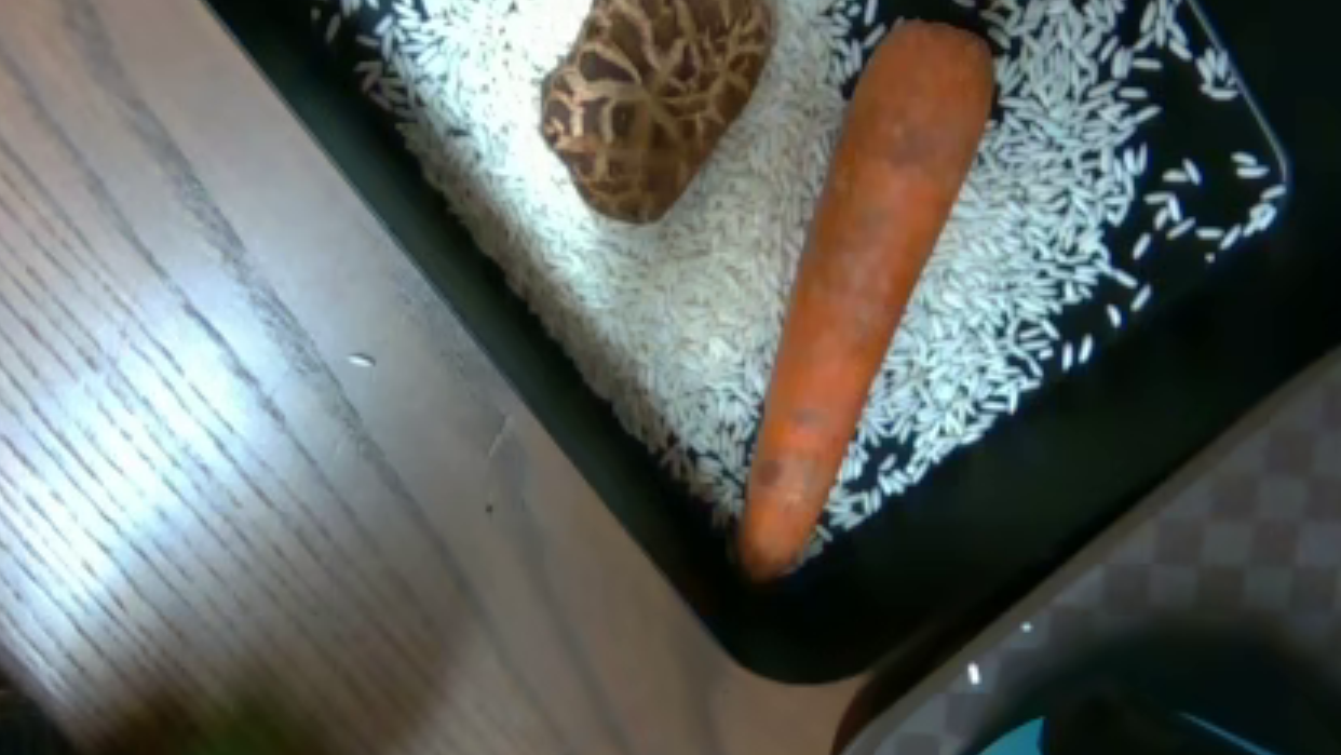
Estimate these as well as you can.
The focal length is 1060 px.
Query: Determine the physical width of the carrot. (Unit: centimetres)
Result: I'd estimate 2.4 centimetres.
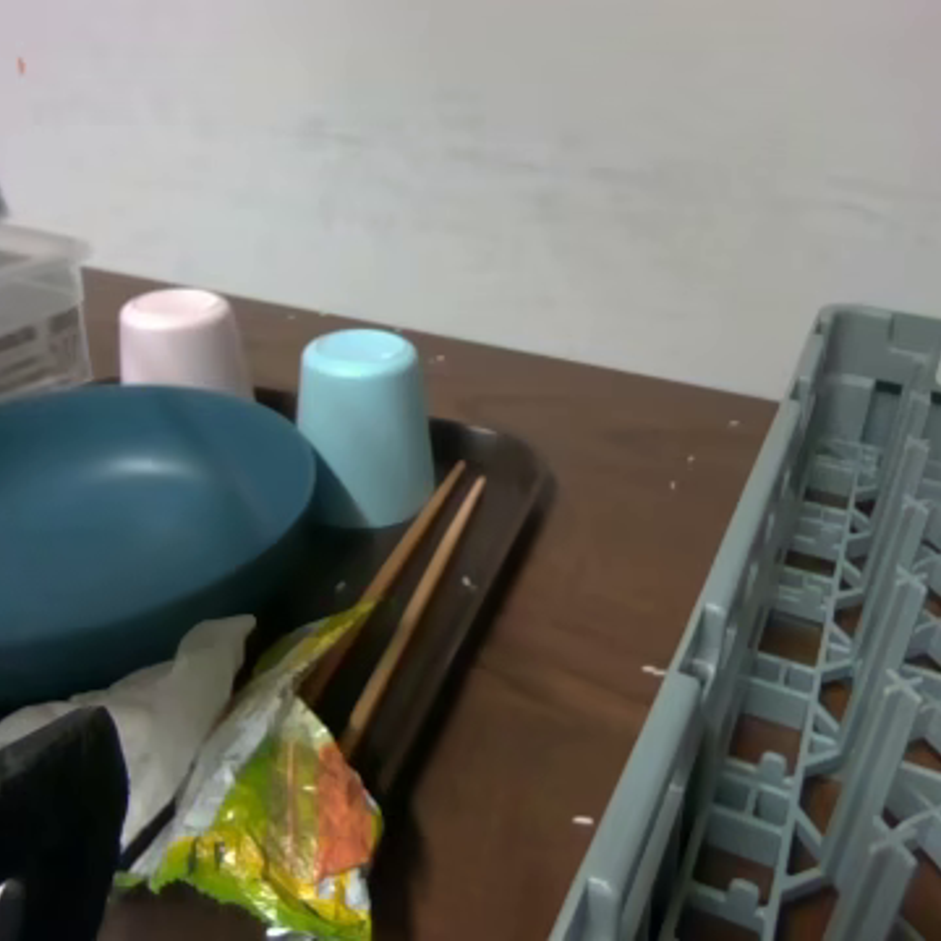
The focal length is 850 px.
Query: Determine the physical width of the light blue cup near (364, 419). (Unit: centimetres)
Result: I'd estimate 6.0 centimetres.
